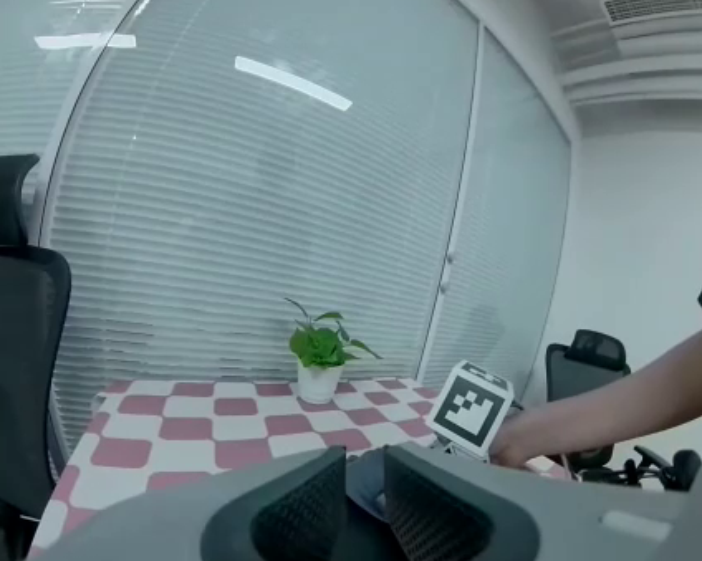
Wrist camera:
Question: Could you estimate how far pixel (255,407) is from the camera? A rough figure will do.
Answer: 17 in.

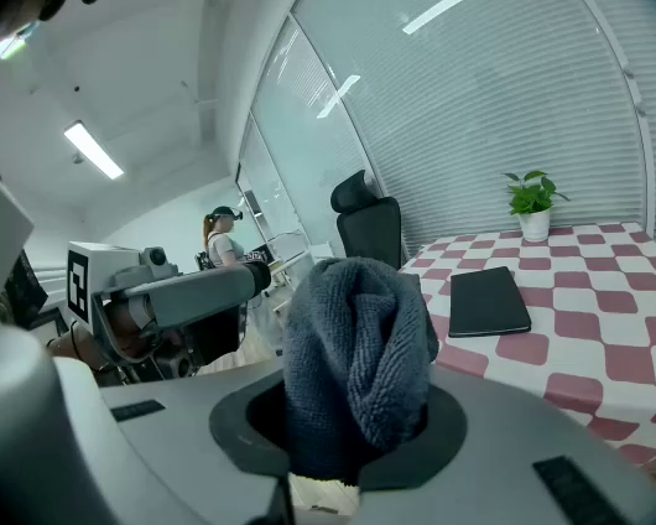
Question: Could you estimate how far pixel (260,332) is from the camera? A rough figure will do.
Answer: 68 in.

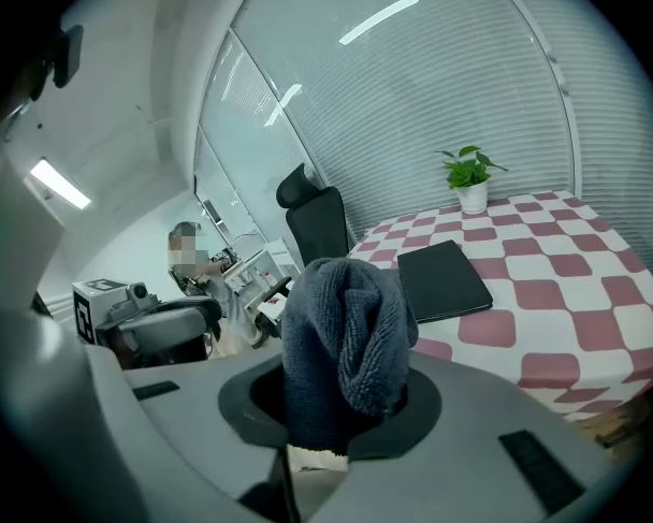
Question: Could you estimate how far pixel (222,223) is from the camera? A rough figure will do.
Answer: 114 in.

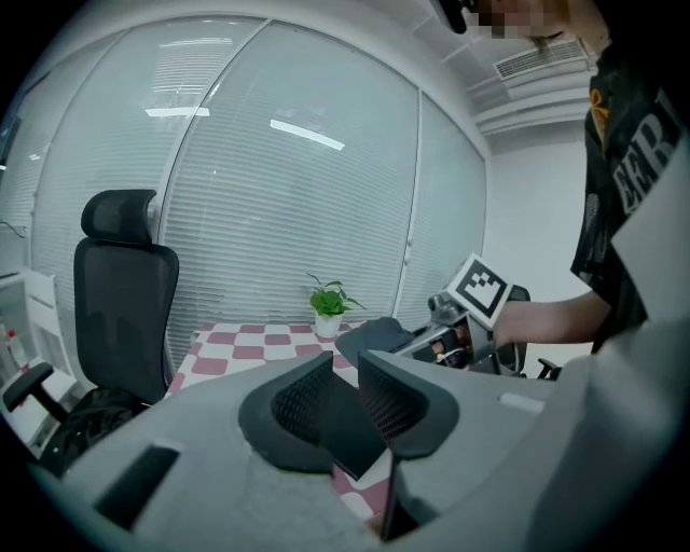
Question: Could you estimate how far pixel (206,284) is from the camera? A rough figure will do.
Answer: 19 in.

